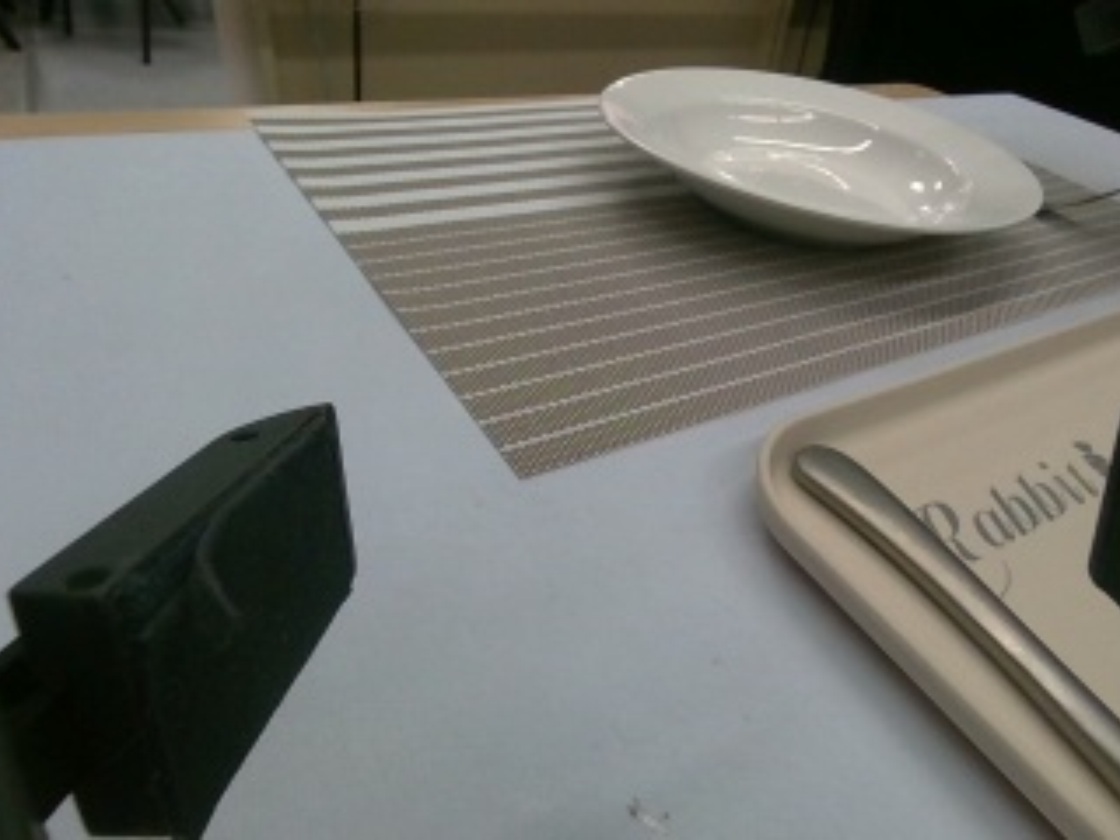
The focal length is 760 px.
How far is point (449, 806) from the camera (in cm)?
13.4
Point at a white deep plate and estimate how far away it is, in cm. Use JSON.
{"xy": [838, 166], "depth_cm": 42.1}
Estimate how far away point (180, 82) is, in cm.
247.2
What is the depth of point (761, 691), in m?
0.162
